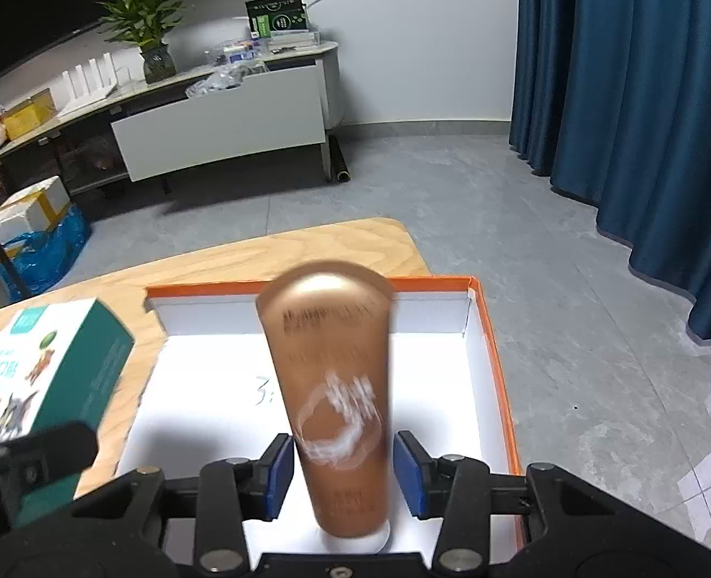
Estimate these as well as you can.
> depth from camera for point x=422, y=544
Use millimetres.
167
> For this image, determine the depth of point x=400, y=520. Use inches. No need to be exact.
7
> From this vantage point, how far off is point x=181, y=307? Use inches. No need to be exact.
11
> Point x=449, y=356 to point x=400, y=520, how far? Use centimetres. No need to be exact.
11
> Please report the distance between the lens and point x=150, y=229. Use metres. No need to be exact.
1.19
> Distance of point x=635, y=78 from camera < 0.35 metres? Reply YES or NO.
NO
